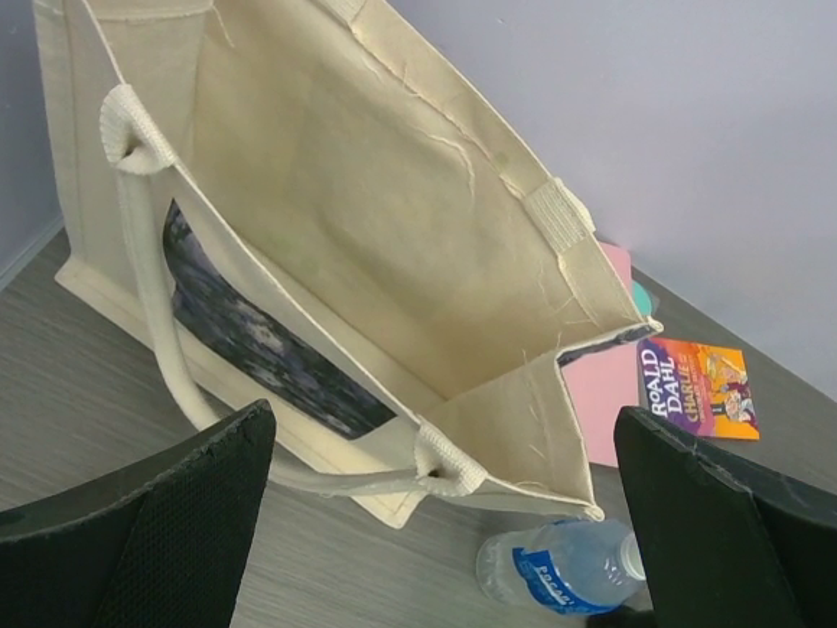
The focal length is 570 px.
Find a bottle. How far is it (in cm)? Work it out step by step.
Position in the image: (572, 566)
Opposite edges: (560, 523), (560, 612)
Span in pixels = 612 − 523 = 89 px
Actual span ≈ 6.6 cm
Distance from the camera = focal length × actual span ÷ span in pixels = 570 × 6.6 ÷ 89 = 42.3 cm
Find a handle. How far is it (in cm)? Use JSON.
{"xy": [139, 152], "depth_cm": 23.5}
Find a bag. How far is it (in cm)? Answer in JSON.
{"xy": [303, 210], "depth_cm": 48.3}
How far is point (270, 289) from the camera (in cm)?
24.6
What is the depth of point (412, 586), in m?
0.500
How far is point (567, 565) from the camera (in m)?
0.410
